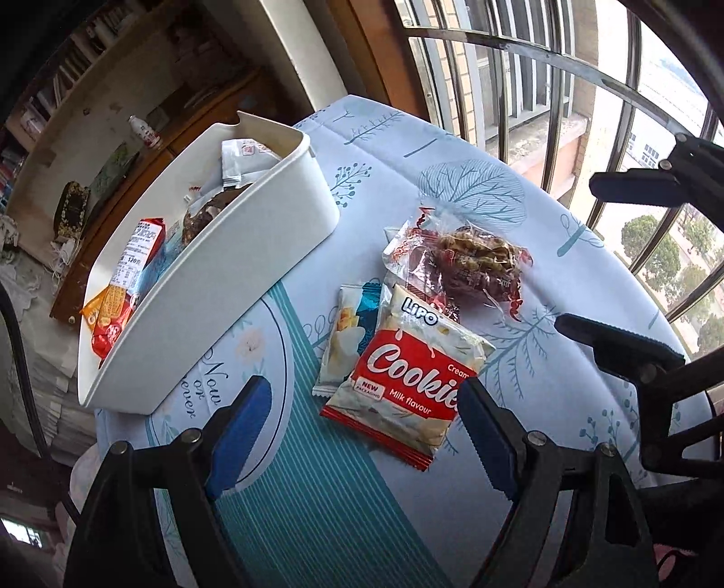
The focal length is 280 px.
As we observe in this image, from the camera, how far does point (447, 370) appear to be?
140 millimetres

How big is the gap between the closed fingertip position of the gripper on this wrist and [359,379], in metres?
0.008

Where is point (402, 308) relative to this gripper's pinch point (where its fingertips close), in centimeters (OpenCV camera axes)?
(2.2, -3.4, 1.4)

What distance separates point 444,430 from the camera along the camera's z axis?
138 millimetres

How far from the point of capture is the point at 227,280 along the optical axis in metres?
0.188

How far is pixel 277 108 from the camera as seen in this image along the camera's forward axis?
25.12 inches

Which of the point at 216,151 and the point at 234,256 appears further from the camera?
the point at 216,151

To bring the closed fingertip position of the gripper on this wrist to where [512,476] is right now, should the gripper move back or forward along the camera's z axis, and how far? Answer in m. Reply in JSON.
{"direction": "back", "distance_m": 0.071}

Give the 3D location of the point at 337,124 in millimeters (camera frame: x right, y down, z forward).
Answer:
(-30, -248, 319)

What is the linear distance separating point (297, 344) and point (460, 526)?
0.166 m

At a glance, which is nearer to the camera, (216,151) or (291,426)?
(291,426)

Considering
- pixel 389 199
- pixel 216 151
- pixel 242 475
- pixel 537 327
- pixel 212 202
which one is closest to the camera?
pixel 537 327

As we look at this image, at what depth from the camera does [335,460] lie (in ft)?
0.514

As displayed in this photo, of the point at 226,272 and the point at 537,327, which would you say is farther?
the point at 226,272

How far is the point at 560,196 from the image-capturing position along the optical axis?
1.203 metres

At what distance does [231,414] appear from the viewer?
85 millimetres

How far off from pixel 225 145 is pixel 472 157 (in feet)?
0.715

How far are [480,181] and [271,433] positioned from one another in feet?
0.855

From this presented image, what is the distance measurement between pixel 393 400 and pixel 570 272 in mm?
149

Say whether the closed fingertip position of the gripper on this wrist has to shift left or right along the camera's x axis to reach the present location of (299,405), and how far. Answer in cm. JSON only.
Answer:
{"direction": "left", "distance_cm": 4.1}

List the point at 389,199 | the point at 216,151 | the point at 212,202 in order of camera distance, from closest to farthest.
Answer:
the point at 212,202, the point at 389,199, the point at 216,151

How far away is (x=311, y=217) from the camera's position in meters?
0.200

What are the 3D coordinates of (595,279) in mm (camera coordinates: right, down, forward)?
(165, -19, 143)

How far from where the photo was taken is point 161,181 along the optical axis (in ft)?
0.906

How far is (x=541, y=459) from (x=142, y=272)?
32.4 cm

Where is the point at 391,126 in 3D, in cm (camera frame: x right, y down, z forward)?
(3.7, -21.2, 27.8)

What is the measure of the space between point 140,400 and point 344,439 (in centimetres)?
20.8
